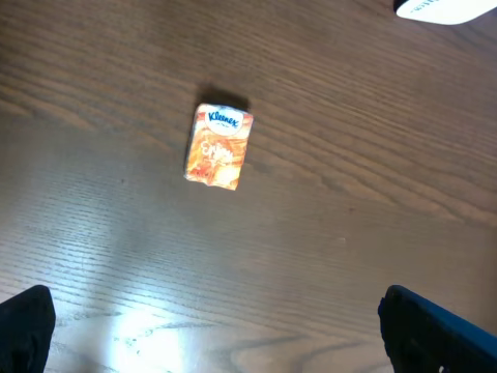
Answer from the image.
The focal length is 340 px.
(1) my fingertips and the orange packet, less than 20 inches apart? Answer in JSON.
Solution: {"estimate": true}
